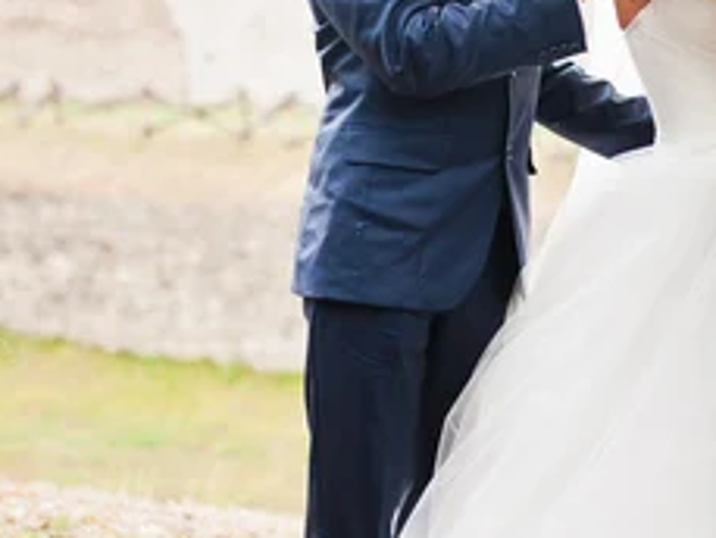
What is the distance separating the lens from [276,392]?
16.8 m

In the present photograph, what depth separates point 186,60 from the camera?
28.7 m

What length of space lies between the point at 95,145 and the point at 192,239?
164 inches

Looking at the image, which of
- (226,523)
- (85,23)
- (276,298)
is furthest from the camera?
(85,23)

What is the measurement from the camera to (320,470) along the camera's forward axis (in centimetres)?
332

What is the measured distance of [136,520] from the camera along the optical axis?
623cm

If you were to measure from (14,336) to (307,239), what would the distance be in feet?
52.0

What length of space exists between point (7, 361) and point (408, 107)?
613 inches

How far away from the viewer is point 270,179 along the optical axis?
62.9 ft

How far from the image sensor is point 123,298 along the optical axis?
18006 mm

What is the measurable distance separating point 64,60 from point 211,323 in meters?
12.6

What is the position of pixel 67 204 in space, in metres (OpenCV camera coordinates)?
(-3.57, -0.80, 18.50)

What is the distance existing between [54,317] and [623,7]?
15.8m

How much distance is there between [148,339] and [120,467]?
376 cm

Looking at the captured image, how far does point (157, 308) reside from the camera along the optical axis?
17832 millimetres

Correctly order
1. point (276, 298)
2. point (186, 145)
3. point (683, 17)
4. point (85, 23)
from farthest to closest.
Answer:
point (85, 23), point (186, 145), point (276, 298), point (683, 17)

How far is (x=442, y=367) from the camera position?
343 cm

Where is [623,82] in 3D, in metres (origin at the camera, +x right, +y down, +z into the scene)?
(0.67, -0.47, 3.71)

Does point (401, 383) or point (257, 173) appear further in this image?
point (257, 173)

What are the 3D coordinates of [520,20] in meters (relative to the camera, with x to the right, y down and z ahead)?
(0.33, -0.51, 3.00)

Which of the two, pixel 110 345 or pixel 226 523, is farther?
pixel 110 345

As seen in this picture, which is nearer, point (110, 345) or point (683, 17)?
point (683, 17)

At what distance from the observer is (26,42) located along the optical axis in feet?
92.8
